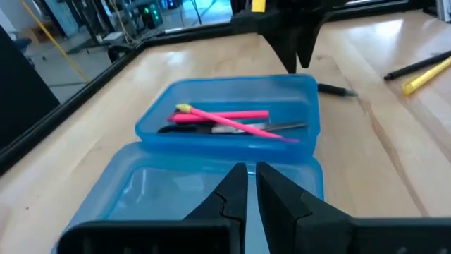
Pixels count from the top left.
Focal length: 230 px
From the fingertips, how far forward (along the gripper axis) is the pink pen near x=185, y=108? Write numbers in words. Twenty-one centimetres.
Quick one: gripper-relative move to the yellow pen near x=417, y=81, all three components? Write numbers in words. Right twenty-four centimetres, up one centimetre, forward twenty-one centimetres.
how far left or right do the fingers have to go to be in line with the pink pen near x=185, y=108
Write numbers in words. Left seven centimetres.
